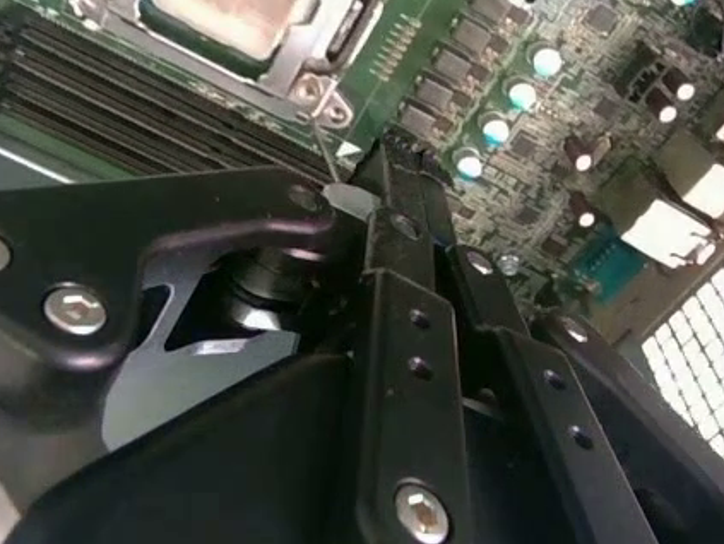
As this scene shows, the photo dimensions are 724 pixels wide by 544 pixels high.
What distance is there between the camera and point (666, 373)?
207mm

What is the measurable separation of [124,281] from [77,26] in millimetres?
161

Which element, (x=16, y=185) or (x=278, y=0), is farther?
(x=16, y=185)

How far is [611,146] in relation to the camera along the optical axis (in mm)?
220

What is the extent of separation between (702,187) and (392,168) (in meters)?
0.11

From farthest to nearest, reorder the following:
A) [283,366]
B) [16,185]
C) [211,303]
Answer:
[16,185] → [211,303] → [283,366]

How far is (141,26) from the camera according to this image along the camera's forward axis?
19.7 centimetres

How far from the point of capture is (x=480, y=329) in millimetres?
104

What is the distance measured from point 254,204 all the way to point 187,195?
0.41 inches

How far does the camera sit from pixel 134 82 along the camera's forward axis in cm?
21.2

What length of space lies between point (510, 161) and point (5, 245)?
18.0 centimetres

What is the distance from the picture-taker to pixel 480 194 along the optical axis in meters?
0.23

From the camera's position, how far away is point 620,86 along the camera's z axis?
0.21m

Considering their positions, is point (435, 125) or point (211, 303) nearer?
point (211, 303)

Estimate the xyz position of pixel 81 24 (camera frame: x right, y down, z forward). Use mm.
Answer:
(-87, -76, 202)

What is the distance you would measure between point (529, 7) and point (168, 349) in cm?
15.2

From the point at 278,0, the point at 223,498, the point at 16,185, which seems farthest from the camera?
the point at 16,185

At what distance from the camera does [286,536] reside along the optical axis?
0.06 m

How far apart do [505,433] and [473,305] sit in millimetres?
26

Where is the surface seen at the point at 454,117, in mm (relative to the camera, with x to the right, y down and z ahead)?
(30, -50, 216)

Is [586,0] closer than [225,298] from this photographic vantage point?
No

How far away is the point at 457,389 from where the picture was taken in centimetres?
8.4

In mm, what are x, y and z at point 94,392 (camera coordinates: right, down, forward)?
(-27, 12, 69)
